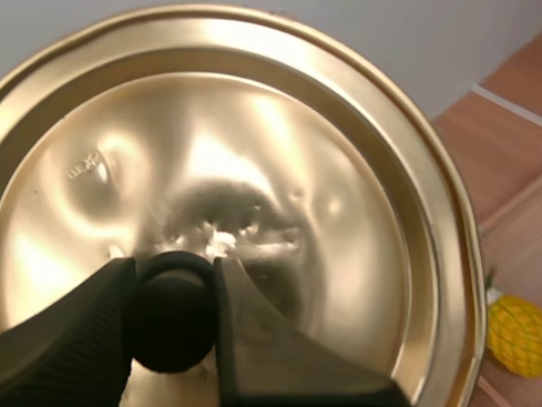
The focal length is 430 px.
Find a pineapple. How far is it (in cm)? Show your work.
Position in the image: (528, 342)
Edge pixels: (497, 358), (537, 306)
Span in pixels = √((537 − 497)² + (358 − 306)²) = 66 px
Physical span ≈ 5.7 cm
Distance from the camera = focal length × physical span ÷ span in pixels = 430 × 5.7 ÷ 66 = 37.1 cm
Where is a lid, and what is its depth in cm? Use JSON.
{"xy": [210, 131], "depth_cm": 14.1}
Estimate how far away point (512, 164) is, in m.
0.514
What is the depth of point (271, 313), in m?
0.087
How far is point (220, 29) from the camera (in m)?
0.131
